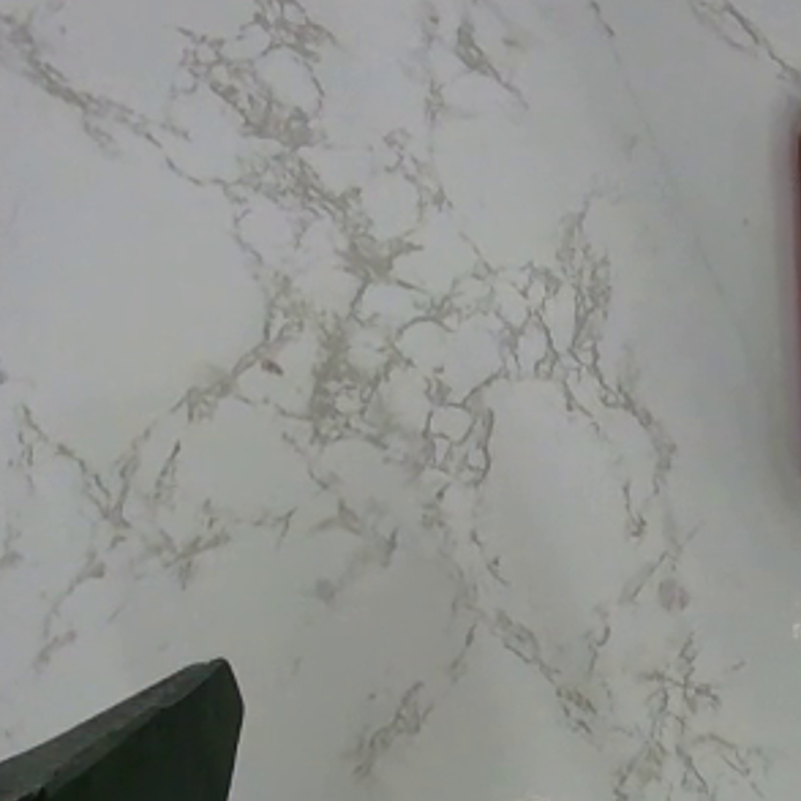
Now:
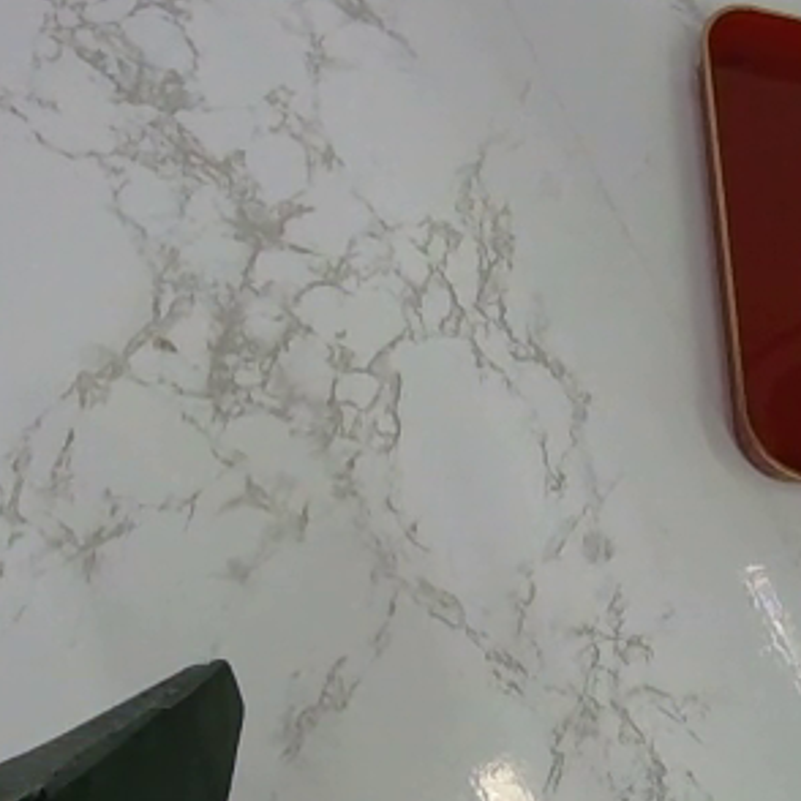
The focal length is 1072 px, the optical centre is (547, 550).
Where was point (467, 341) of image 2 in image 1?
[559, 384]
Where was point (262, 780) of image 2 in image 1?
[333, 796]
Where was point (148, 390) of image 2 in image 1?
[253, 410]
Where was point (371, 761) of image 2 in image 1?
[439, 786]
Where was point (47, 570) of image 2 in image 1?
[145, 574]
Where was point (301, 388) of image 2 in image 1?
[397, 418]
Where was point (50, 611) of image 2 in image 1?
[144, 614]
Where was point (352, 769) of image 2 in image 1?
[420, 793]
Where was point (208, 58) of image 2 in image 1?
[332, 99]
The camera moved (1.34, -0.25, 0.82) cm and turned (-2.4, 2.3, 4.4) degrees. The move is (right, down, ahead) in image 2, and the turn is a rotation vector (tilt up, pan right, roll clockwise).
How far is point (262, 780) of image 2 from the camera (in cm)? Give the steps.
Match in image 1: (333, 796)
Lens distortion: small
With the camera's turn undone = (333, 796) rotated by (2.4, -2.3, -4.4) degrees = (308, 768)
Parallax in x = 308 − 262 = 46 px
Pixels from centre = 308 − 547 = -239 px
Depth = (focal length × move right − pixels from centre × move ahead) / parallax = (1072 × 1.34 − (-239) × 0.82) / 46 = (1436.48 − (-195.98)) / 46 = 1632.46 / 46 = 35.5 cm
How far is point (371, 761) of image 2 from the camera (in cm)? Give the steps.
Match in image 1: (439, 786)
Lens distortion: small
With the camera's turn undone = (439, 786) rotated by (2.4, -2.3, -4.4) degrees = (413, 749)
Parallax in x = 413 − 371 = 42 px
Pixels from centre = 413 − 547 = -134 px
Depth = (focal length × move right − pixels from centre × move ahead) / parallax = (1072 × 1.34 − (-134) × 0.82) / 42 = (1436.48 − (-109.88)) / 42 = 1546.36 / 42 = 36.8 cm
